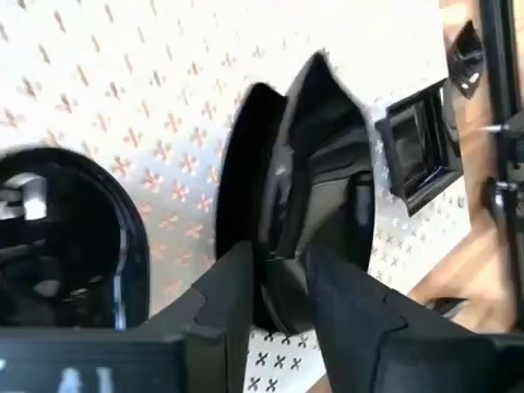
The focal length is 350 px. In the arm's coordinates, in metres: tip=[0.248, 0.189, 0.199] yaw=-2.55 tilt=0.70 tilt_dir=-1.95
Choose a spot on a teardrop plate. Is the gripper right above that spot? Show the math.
Teardrop plate: at (300, 202)
Going straight down, the gripper lands at: (215, 247)
Error right in the image ≈ 0.021 m
Error up in the image ≈ 0.019 m
Image right, in the arm's axes = (cos(yaw), sin(yaw)) = (cos(-2.55), sin(-2.55)) = (-0.830, -0.558)
Image up, in the arm's axes = (-sin(yaw), cos(yaw)) = (0.558, -0.830)
Move = error right * image right + error up * image up = 0.021 * (-0.830, -0.558) + 0.019 * (0.558, -0.830) = (-0.007, -0.027) m
New position = tip + move = (0.248, 0.189) + (-0.007, -0.027) = (0.241, 0.162) m
Length of the move = sqrt((-0.007)^2 + (-0.027)^2) = 0.028 m
Lined up (within 0.02 m)? 0.028 >= 0.02, so no
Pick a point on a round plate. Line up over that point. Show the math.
Round plate: at (39, 240)
Going straight down, the gripper lands at: (215, 247)
Error right in the image ≈ -0.064 m
Error up in the image ≈ 0.007 m
Image right, in the arm's axes = (cos(yaw), sin(yaw)) = (cos(-2.55), sin(-2.55)) = (-0.830, -0.558)
Image up, in the arm's axes = (-sin(yaw), cos(yaw)) = (0.558, -0.830)
Move = error right * image right + error up * image up = -0.064 * (-0.830, -0.558) + 0.007 * (0.558, -0.830) = (0.057, 0.030) m
New position = tip + move = (0.248, 0.189) + (0.057, 0.030) = (0.305, 0.219) m
Length of the move = sqrt(0.057^2 + 0.030^2) = 0.064 m
Lined up before the move (within 0.02 m)? 0.064 >= 0.02, so no
